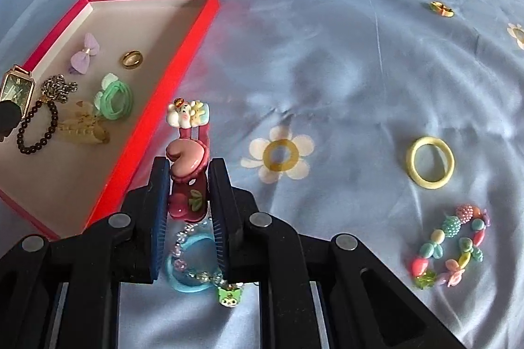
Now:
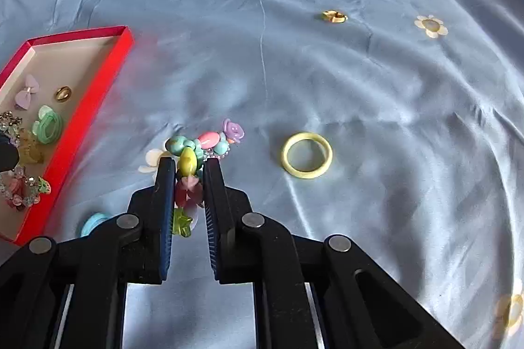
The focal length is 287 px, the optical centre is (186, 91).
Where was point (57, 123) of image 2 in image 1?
[126, 96]
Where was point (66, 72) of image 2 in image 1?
[134, 34]
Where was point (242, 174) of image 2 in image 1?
[367, 177]
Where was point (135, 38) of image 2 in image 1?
[221, 1]
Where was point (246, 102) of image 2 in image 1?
[363, 92]
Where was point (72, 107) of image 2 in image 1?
[144, 76]
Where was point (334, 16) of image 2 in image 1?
[442, 9]
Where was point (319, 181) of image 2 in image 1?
[440, 192]
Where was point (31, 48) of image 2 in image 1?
[89, 4]
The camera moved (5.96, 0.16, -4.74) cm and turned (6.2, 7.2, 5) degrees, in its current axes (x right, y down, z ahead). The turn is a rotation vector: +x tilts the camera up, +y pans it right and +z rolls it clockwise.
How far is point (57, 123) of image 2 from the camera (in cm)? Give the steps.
Same point in image 1: (126, 96)
Lens distortion: too large to triangulate
Depth: about 30.1 cm
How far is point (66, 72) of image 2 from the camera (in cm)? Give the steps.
Same point in image 1: (134, 34)
Lens distortion: too large to triangulate
Depth: about 37.5 cm
